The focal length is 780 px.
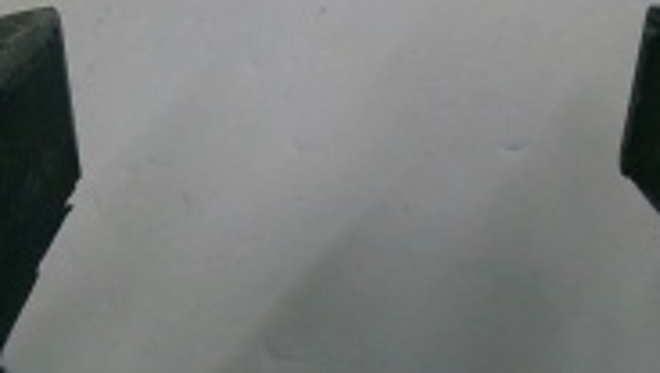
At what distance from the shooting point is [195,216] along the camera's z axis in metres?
0.135

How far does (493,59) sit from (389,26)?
20 mm

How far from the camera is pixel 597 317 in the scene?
4.55 inches

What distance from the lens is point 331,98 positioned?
0.140 meters

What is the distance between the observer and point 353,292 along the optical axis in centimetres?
12.4

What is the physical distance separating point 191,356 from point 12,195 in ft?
0.160

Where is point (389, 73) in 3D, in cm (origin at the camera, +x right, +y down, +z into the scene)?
(1.1, -2.1, 14.0)

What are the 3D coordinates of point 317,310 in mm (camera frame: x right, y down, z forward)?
(-2, 19, 124)

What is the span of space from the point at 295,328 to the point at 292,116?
0.125 ft

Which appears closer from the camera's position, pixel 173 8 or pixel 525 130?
pixel 525 130

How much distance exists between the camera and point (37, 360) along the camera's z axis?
0.428ft

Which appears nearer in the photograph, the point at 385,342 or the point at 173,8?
the point at 385,342

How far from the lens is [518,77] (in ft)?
0.439

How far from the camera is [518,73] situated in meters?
0.134

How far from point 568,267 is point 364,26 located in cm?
5.7

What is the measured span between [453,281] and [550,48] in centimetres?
4.5

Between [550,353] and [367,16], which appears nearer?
[550,353]

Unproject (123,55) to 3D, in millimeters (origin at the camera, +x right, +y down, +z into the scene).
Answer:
(-42, -26, 154)

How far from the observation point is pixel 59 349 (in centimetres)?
13.0

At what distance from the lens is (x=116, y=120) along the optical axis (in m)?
0.147

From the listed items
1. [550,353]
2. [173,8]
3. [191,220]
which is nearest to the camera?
[550,353]

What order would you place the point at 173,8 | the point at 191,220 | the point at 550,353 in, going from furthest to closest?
the point at 173,8 → the point at 191,220 → the point at 550,353
